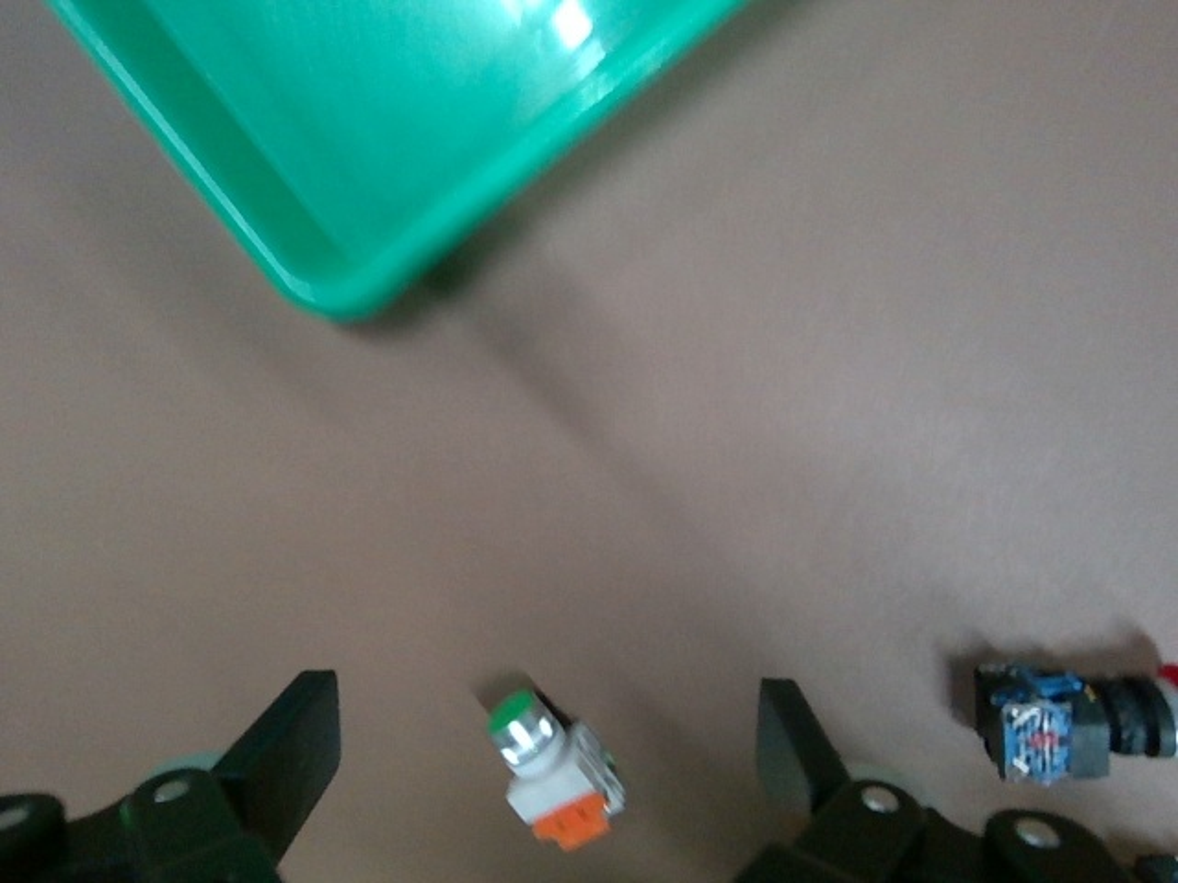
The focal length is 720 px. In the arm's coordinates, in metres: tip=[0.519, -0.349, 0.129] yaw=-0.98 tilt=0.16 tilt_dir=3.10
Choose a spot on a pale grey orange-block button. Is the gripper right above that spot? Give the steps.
Pale grey orange-block button: at (553, 782)
Where the gripper would land: (600, 532)
Error right in the picture ≈ -0.019 m
Error up in the picture ≈ -0.100 m
Picture right, in the arm's axes = (cos(yaw), sin(yaw)) = (cos(-0.98), sin(-0.98)) = (0.557, -0.830)
Picture up, in the arm's axes = (-sin(yaw), cos(yaw)) = (0.830, 0.557)
Move = error right * picture right + error up * picture up = -0.019 * (0.557, -0.830) + (-0.100) * (0.830, 0.557) = (-0.094, -0.040) m
New position = tip + move = (0.519, -0.349) + (-0.094, -0.040) = (0.425, -0.389) m
Length of the move = sqrt((-0.094)^2 + (-0.040)^2) = 0.102 m
Lined up (within 0.02 m)? 0.102 >= 0.02, so no
